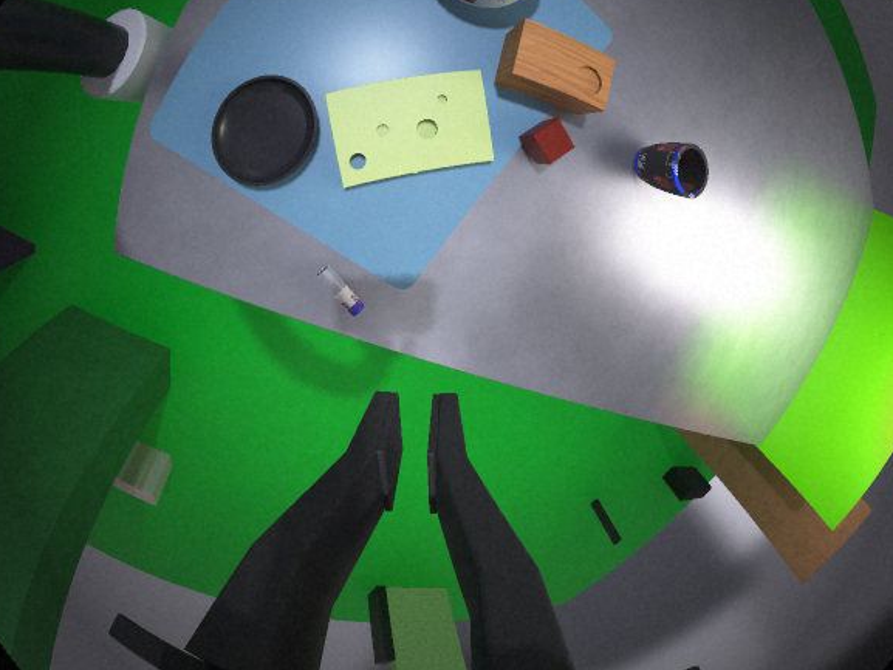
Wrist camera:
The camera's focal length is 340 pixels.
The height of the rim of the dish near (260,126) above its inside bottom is 1.2 cm.
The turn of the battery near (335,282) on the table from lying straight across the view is 56°.
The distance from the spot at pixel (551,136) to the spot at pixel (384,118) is 13.5 cm.
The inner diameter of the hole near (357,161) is 1.4 cm.
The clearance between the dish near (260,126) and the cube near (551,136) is 16.7 cm.
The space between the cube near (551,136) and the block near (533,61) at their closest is 1.8 cm.
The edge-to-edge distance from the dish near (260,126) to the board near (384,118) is 0.9 cm.
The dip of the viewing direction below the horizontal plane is 59°.
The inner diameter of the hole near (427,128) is 1.7 cm.
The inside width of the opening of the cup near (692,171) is 4.4 cm.
